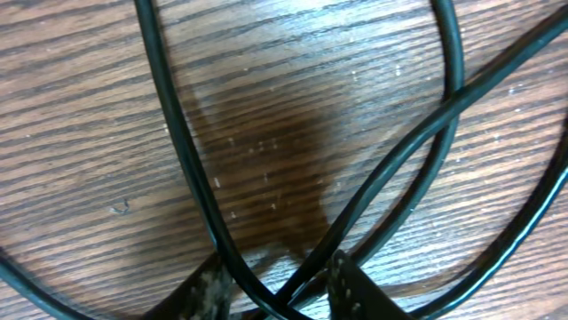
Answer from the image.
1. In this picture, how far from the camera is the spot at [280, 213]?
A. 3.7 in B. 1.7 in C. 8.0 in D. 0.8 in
A.
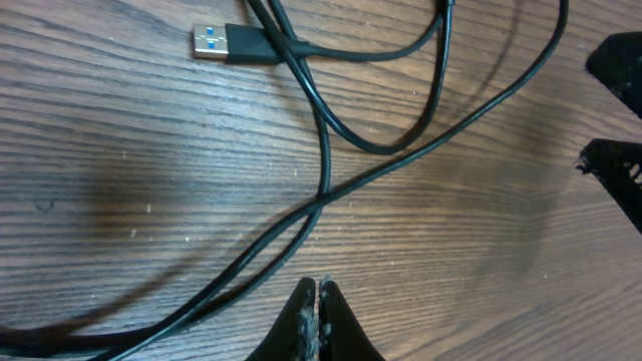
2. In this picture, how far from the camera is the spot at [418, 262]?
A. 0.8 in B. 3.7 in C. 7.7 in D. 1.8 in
C.
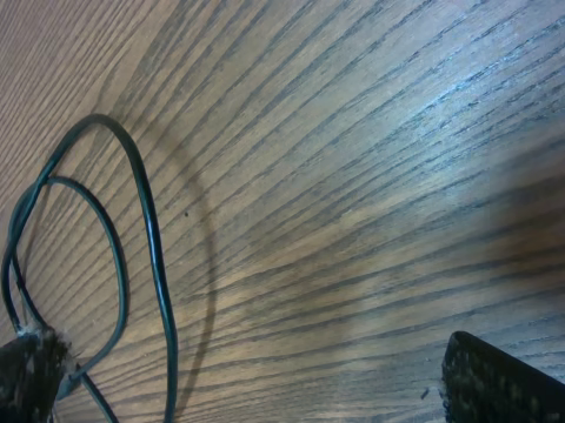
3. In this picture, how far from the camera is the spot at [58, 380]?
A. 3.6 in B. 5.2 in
A.
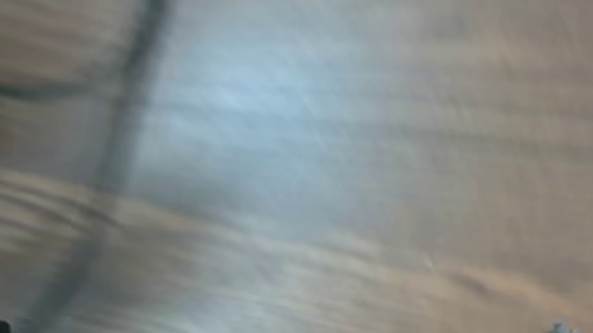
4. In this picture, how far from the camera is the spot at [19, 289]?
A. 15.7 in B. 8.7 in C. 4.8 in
B.
